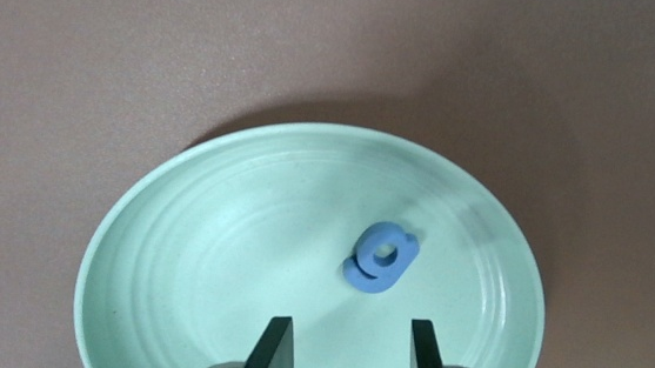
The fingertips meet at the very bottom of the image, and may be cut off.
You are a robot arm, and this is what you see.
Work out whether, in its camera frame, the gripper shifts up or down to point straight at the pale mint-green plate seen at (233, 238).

up

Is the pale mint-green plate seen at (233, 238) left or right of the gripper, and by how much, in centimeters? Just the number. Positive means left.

5.5

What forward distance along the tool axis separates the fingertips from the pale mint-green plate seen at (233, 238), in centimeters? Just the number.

4.2

